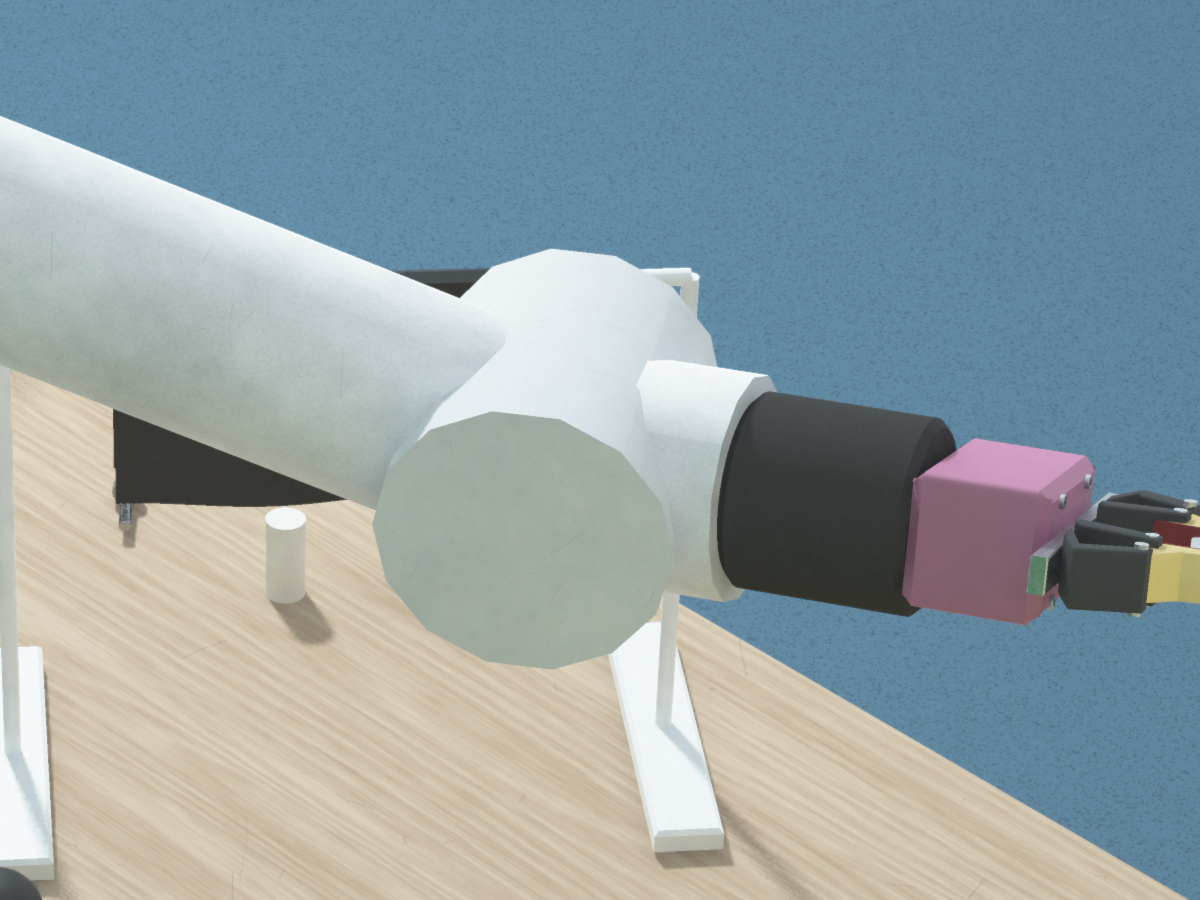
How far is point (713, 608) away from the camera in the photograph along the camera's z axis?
328.0 cm

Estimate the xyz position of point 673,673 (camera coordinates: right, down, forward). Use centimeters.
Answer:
(3.2, 9.8, 205.5)

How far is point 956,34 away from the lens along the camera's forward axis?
4042 millimetres

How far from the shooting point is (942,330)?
361.7 centimetres

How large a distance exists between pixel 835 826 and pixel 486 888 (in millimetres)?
159

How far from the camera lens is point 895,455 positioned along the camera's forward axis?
1.53 metres

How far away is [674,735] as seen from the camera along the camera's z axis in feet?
6.77

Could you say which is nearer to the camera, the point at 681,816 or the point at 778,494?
the point at 778,494

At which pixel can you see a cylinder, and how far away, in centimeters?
[285, 555], 214.6 centimeters

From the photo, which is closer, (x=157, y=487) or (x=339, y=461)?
(x=339, y=461)

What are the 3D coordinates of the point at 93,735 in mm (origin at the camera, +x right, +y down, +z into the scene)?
(-223, 125, 2066)

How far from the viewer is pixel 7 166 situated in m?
1.54

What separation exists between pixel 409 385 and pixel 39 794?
0.52 meters

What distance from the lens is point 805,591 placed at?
155.4 centimetres

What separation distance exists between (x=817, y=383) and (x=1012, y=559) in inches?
79.87

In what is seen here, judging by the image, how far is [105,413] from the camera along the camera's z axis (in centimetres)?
229.2

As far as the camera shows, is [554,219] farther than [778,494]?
Yes

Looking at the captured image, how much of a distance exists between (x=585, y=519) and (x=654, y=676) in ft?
1.85
